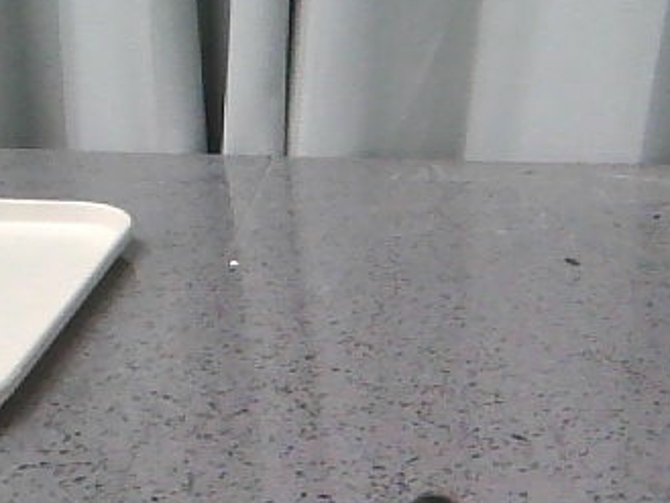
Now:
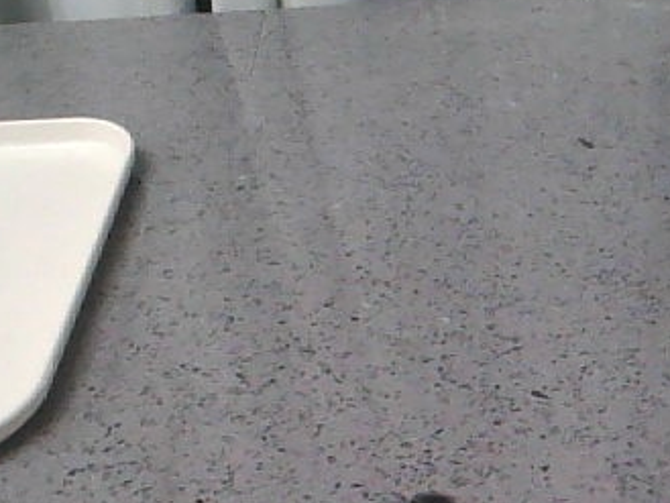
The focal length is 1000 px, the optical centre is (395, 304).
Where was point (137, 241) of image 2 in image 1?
[122, 300]
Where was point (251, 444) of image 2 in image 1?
[216, 457]
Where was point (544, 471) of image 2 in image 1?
[523, 497]
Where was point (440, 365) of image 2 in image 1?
[419, 409]
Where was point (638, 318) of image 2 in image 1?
[622, 387]
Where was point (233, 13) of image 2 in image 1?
[241, 156]
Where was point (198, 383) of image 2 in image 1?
[167, 407]
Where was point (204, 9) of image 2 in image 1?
[214, 151]
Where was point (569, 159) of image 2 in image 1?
[555, 272]
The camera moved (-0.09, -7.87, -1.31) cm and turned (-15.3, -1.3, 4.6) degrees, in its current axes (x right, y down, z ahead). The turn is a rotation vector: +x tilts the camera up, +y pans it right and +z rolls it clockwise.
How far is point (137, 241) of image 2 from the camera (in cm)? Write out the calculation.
Match in image 1: (122, 300)
Lens distortion: small
Without the rotation = (122, 300) rotated by (15.3, 1.3, -4.6) degrees = (127, 49)
Shift in y = 49 − 241 = -192 px
Pixels from centre = 49 − 304 = -255 px
Depth = (focal length × move down − pixels from centre × move ahead) / shift = (1000 × (-7.87) − (-255) × (-1.31)) / (-192) = (-7870 − 334.05) / (-192) = -8204.05 / (-192) = 42.7 cm
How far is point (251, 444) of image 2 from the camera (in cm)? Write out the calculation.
Match in image 1: (216, 457)
Lens distortion: small
Without the rotation = (216, 457) rotated by (15.3, 1.3, -4.6) degrees = (243, 201)
Shift in y = 201 − 444 = -243 px
Pixels from centre = 201 − 304 = -103 px
Depth = (focal length × move down − pixels from centre × move ahead) / shift = (1000 × (-7.87) − (-103) × (-1.31)) / (-243) = (-7870 − 134.93) / (-243) = -8004.93 / (-243) = 32.9 cm
